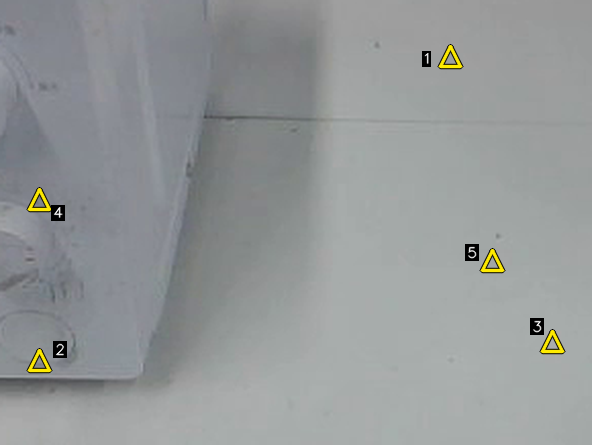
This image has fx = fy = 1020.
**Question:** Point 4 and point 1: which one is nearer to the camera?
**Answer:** point 4

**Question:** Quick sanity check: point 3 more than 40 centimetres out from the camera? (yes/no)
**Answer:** yes

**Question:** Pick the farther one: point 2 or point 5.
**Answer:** point 5

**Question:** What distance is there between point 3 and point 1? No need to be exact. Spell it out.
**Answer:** twenty-nine centimetres

